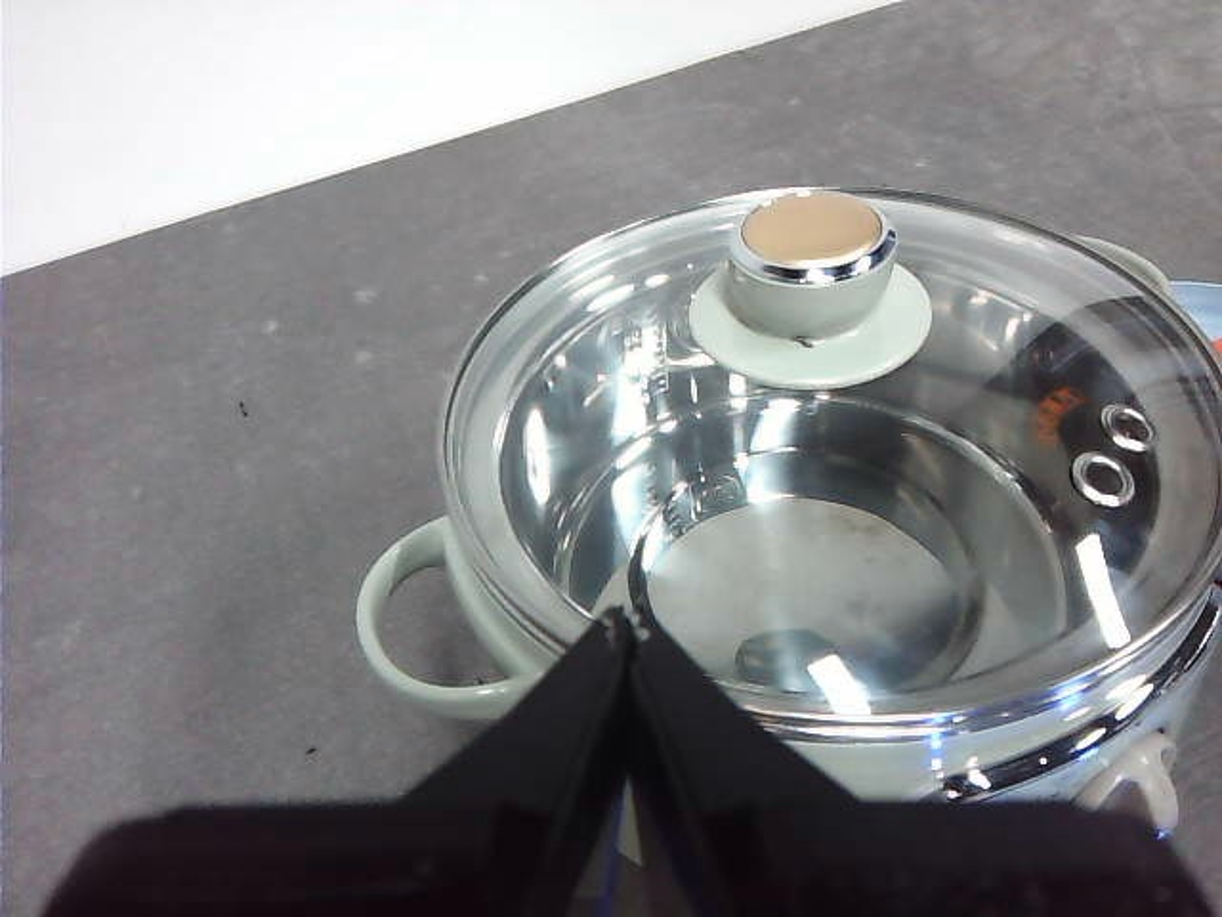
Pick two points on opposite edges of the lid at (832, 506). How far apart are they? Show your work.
True size ≈ 14.3 cm
Edges: (832, 193), (832, 717)
Apparent size = 717 - 193 = 524 px
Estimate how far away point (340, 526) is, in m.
0.45
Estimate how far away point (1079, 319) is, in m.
0.30
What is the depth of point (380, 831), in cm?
5.5
